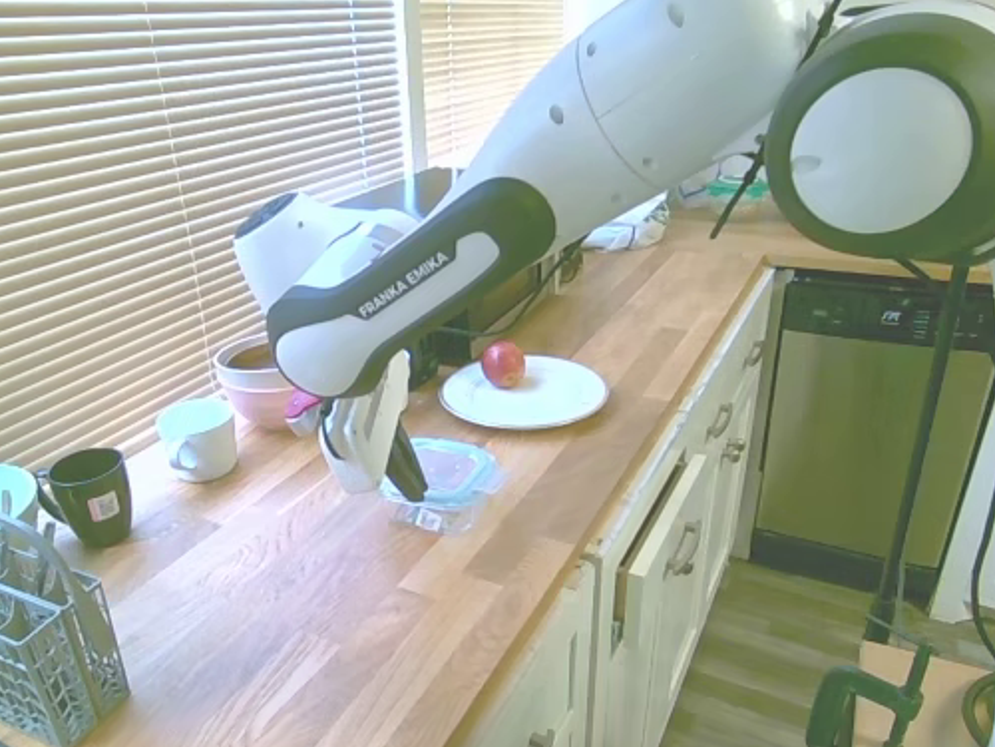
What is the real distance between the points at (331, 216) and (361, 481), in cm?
23.8
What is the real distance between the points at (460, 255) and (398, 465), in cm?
36.2
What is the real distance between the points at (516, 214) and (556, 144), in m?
0.046
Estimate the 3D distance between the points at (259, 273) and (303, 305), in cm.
12.0
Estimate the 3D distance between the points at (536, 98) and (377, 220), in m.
0.203
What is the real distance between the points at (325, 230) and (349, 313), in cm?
12.8
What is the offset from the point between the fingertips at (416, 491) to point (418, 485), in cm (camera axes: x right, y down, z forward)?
0.2, -0.8, -2.0
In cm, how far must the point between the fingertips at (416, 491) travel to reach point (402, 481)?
3.1
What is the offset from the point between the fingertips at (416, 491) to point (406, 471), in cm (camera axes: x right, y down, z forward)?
-1.0, -2.5, -3.8
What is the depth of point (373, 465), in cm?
73.1
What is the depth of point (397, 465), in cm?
81.8
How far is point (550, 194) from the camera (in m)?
0.470
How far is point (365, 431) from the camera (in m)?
0.737
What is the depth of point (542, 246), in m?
0.482
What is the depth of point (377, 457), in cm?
74.3
